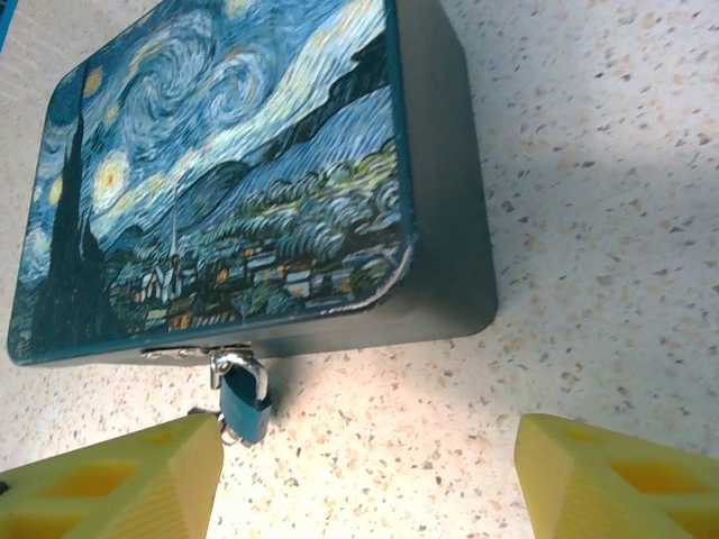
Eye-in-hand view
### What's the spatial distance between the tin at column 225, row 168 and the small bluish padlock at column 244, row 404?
~8.9 cm

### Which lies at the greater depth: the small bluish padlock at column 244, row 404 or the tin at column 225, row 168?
the small bluish padlock

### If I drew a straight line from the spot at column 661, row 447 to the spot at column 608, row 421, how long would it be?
~5.7 cm

